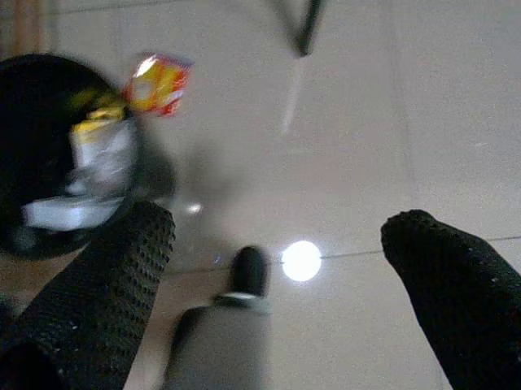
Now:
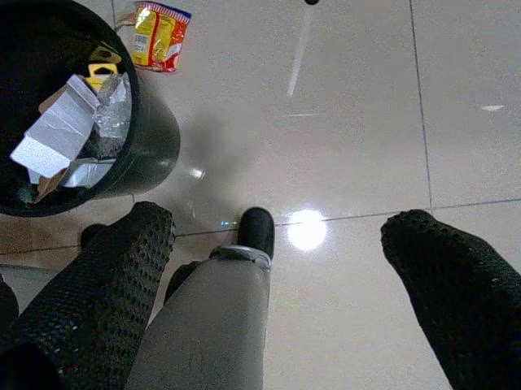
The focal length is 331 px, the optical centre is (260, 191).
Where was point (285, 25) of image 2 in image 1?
[278, 72]
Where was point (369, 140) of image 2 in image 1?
[360, 179]
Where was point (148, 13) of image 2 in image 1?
[151, 63]
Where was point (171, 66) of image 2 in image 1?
[171, 110]
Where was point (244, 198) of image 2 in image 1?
[239, 236]
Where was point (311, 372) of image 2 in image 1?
out of view
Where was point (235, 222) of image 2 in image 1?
[231, 261]
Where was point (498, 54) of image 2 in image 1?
[479, 97]
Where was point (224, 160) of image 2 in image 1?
[220, 198]
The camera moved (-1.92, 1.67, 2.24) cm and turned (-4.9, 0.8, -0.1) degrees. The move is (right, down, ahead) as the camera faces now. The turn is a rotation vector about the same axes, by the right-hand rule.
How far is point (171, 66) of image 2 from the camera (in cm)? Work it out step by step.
In image 1: (171, 110)
Lens distortion: small
Without the rotation = (171, 110) rotated by (4.9, -0.8, 0.1) degrees = (164, 79)
Parallax in y = 79 - 66 = 13 px
Pixels from centre = 79 - 191 = -112 px
Depth = (focal length * move down - pixels from centre * move ahead) / parallax = (331 * 1.67 - (-112) * 2.24) / 13 = (552.77 - (-250.88)) / 13 = 803.65 / 13 = 61.8 cm
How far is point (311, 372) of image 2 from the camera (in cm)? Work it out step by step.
In image 1: out of view, so can't triangulate
Estimated depth ≈ 62.9 cm
